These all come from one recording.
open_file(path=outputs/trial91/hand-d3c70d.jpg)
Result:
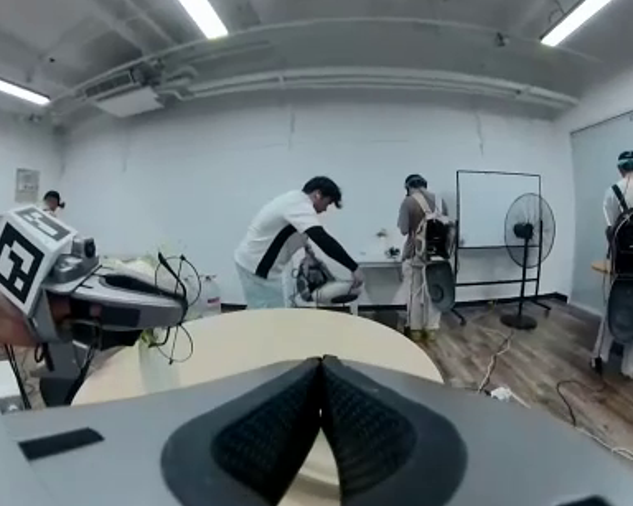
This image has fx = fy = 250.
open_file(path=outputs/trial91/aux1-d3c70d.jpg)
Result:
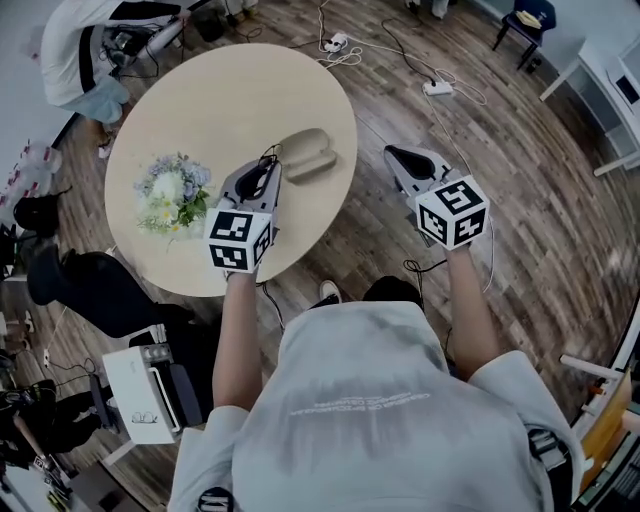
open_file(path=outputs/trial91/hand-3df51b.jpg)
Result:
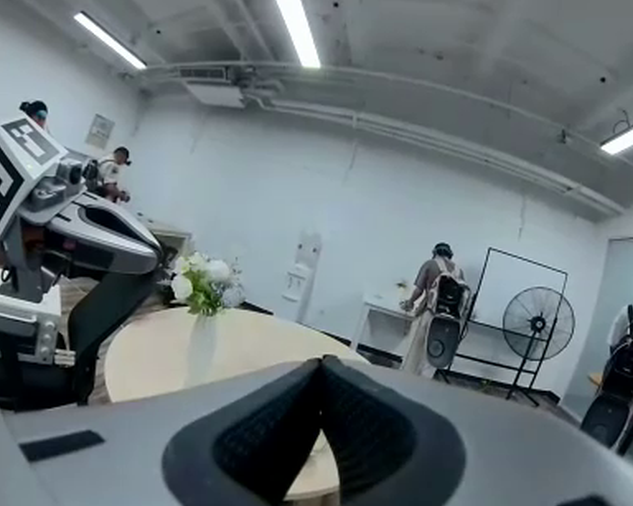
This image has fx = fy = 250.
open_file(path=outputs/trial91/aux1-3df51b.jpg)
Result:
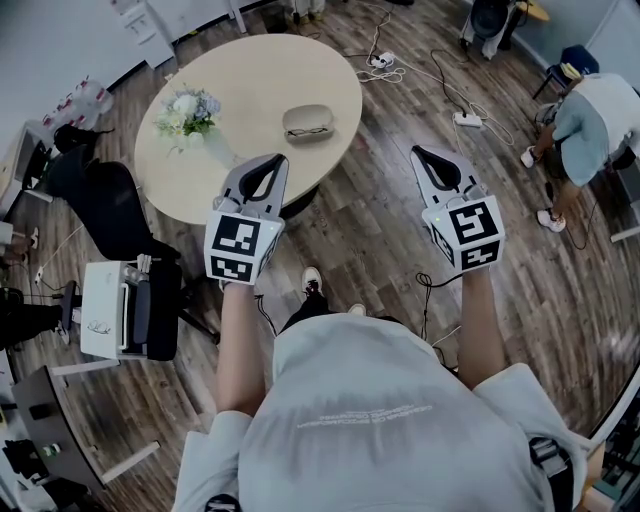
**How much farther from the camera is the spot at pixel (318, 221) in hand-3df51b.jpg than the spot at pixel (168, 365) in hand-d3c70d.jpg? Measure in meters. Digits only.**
2.70

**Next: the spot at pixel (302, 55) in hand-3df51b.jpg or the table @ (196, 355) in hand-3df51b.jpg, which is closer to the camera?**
table @ (196, 355) in hand-3df51b.jpg

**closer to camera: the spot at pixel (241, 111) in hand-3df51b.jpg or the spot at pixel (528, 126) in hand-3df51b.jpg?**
spot at pixel (528, 126) in hand-3df51b.jpg

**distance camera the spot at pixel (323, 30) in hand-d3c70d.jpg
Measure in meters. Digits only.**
2.22

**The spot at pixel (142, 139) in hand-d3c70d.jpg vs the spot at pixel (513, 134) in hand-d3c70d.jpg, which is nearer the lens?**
spot at pixel (513, 134) in hand-d3c70d.jpg

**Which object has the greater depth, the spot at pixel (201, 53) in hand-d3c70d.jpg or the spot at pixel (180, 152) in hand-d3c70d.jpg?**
spot at pixel (180, 152) in hand-d3c70d.jpg

